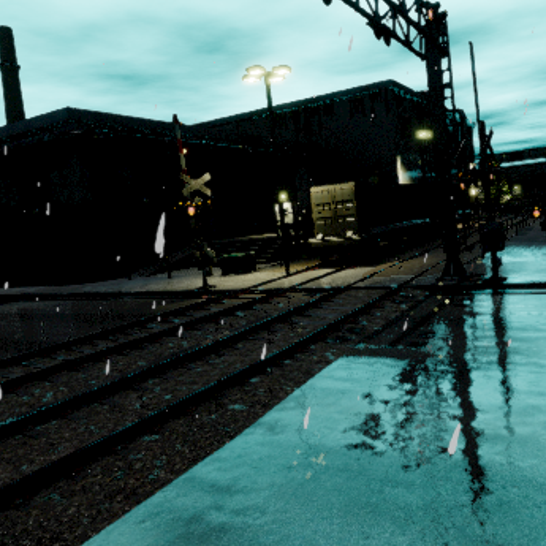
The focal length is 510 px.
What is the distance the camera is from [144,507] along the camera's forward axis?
6.02 m

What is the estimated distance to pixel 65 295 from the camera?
1079 inches

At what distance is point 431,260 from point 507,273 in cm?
586

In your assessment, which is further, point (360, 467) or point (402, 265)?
point (402, 265)

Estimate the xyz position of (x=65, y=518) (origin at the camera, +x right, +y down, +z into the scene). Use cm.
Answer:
(-216, 259, 586)

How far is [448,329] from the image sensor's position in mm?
11750

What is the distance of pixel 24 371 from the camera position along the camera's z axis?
12.7 meters

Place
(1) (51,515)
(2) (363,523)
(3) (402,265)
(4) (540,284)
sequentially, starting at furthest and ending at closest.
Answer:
(3) (402,265) → (4) (540,284) → (1) (51,515) → (2) (363,523)

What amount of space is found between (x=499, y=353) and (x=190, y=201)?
15365 millimetres

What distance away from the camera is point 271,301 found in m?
17.8

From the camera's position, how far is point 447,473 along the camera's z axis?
570 centimetres

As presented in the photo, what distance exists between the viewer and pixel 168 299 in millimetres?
22586

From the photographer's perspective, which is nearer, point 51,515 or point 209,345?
point 51,515

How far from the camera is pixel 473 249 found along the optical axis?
2599cm

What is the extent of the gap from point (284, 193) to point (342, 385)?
1297 inches

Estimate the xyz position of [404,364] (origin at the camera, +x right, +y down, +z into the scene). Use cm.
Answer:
(256, 174, 967)

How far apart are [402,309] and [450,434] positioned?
8.09 meters

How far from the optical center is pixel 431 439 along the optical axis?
6567 millimetres

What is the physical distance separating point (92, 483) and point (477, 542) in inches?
173

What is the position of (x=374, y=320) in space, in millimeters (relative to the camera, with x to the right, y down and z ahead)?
(2757, 1239, 13408)

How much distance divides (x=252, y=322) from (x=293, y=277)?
7.76 m

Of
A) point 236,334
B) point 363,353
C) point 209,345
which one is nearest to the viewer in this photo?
point 363,353

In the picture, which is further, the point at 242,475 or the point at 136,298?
the point at 136,298
